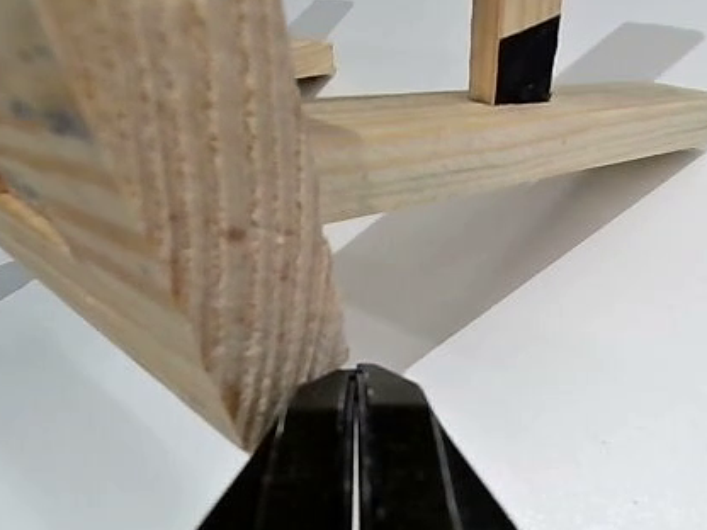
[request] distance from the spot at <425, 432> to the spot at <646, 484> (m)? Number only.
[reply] 0.116
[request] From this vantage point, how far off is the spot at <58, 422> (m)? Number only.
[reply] 0.236
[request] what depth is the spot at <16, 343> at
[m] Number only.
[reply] 0.284
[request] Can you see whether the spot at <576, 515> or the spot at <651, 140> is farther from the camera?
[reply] spot at <651, 140>
